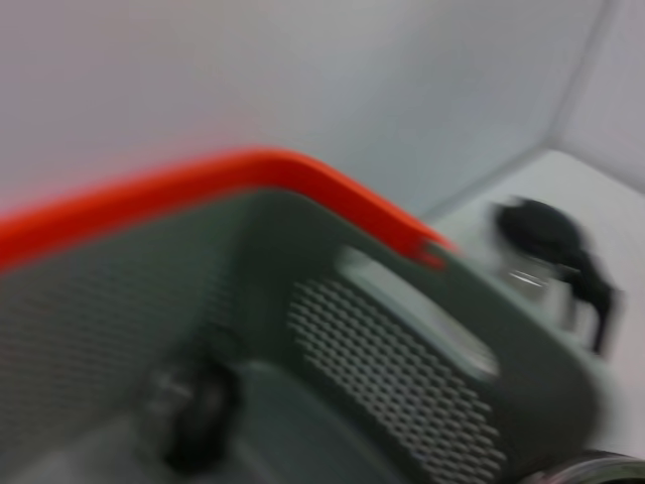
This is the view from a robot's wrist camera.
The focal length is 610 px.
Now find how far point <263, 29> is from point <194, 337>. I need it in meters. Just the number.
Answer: 0.23
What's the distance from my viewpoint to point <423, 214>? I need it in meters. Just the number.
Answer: 0.70
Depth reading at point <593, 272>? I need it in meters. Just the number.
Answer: 0.48
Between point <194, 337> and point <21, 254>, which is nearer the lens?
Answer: point <21, 254>
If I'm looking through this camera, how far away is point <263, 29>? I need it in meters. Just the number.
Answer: 0.37
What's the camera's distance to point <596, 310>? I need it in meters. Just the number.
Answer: 0.48
